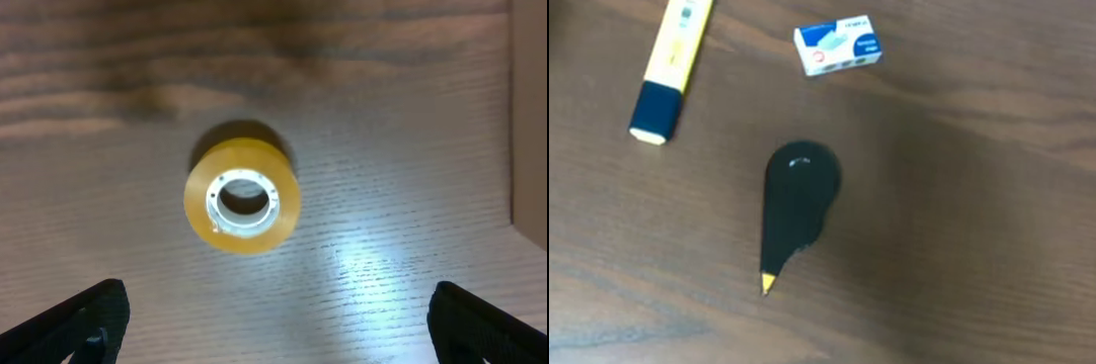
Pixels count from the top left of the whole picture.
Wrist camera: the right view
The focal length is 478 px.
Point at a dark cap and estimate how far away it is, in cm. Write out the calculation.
Position in the image: (657, 108)
Opposite edges: (646, 141), (665, 86)
Size in the image = sqrt((665 - 646)^2 + (141 - 86)^2) = 58 px
Actual size: about 3.6 cm
Distance from the camera = focal length * actual size / size in the image = 478 * 3.6 / 58 = 29.7 cm
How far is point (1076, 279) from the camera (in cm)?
33.8
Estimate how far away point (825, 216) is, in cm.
31.2
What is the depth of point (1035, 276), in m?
0.333
